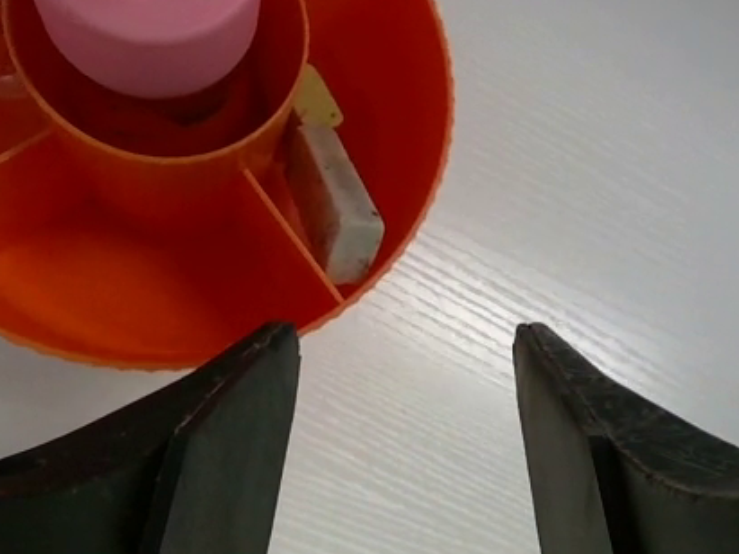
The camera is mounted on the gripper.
How much distance separates the camera from the spot at x=380, y=517?
approx. 26.7 cm
depth of the spot at x=520, y=144
approx. 29.8 cm
depth from camera for the spot at x=421, y=169
approx. 19.3 cm
Please report the distance between the lens and the spot at x=374, y=403.
approx. 27.1 cm
What's the distance to the spot at x=229, y=171 from the camera position?
approx. 17.1 cm
How far is the spot at x=380, y=517 located from the spot at x=374, y=403?
approx. 4.2 cm
